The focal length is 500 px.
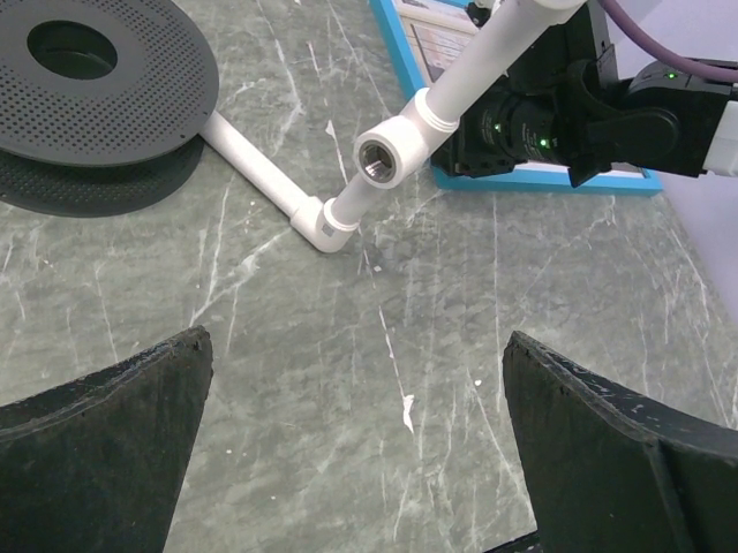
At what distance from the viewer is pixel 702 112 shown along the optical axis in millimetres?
310

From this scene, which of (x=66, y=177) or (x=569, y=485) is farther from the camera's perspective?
(x=66, y=177)

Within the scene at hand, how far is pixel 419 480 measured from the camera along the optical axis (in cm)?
39.7

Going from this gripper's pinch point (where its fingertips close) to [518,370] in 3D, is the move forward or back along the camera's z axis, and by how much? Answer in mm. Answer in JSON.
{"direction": "back", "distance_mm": 18}

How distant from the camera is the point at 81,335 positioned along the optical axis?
0.34 meters

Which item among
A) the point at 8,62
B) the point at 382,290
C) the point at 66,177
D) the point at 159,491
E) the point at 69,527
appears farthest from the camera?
the point at 382,290

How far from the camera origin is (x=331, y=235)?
1.374ft

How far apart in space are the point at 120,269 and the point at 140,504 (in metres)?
0.30

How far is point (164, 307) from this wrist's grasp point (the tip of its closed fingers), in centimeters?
26.3

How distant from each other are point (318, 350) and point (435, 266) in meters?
0.16

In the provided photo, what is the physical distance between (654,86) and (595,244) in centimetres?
35.9

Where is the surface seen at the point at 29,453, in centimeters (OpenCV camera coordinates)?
(-4.9, 2.6, 7.2)

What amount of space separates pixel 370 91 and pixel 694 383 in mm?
541

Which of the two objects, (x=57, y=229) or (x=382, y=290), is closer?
(x=57, y=229)

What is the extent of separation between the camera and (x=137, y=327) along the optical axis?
35.3cm

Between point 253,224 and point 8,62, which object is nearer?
point 8,62

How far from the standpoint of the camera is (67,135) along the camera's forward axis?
1.050 feet

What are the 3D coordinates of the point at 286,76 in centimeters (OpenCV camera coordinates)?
(-8.7, -21.2, 52.9)

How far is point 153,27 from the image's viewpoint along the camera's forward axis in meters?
0.39

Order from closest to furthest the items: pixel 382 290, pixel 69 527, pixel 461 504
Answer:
pixel 69 527 < pixel 461 504 < pixel 382 290

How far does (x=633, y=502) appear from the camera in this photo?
7.3 cm

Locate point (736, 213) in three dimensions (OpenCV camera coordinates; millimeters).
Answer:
(579, -99, 768)

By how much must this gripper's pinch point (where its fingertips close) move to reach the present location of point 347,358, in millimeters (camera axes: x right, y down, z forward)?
(-14, 50, 267)

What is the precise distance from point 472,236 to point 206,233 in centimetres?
28.4

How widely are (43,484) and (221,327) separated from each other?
1.024 ft

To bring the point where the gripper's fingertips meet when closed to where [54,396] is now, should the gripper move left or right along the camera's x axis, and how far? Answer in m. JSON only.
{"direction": "left", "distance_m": 0.055}

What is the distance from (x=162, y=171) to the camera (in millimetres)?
407
